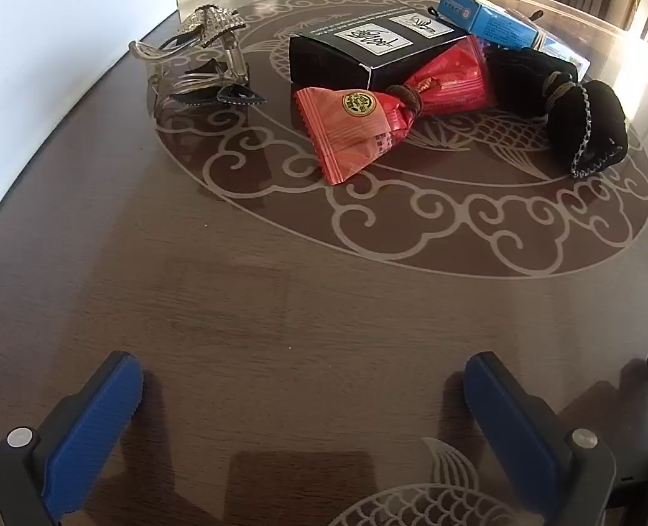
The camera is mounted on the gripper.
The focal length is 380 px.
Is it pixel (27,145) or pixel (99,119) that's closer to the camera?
pixel (27,145)
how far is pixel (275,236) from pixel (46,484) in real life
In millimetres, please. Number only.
109
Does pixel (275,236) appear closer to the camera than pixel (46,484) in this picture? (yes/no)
no
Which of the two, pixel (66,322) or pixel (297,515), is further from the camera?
pixel (66,322)
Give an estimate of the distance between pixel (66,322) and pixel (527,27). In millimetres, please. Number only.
294
